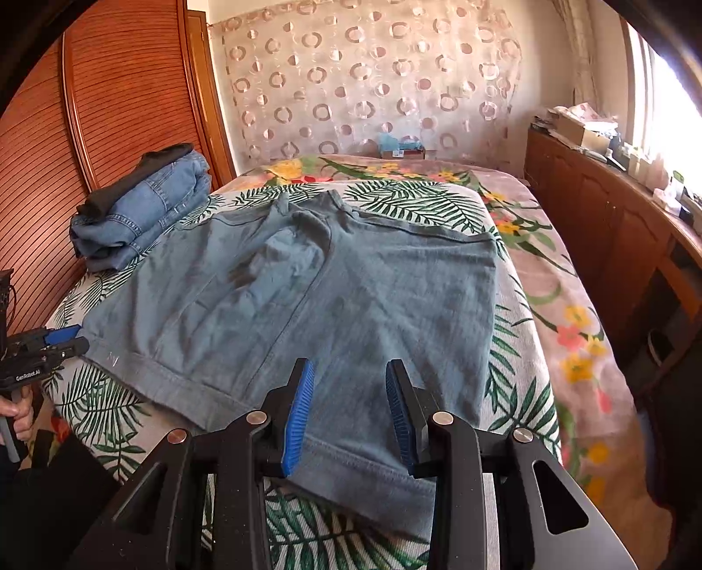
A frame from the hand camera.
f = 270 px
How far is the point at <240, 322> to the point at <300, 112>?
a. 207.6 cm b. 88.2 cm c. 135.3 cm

a.

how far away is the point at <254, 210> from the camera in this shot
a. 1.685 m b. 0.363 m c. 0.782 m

b.

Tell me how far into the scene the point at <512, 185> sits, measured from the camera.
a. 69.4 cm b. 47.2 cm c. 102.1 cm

c.

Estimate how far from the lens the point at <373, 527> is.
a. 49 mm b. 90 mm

b.

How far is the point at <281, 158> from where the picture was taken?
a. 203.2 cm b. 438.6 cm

a.

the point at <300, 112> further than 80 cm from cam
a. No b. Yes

b.

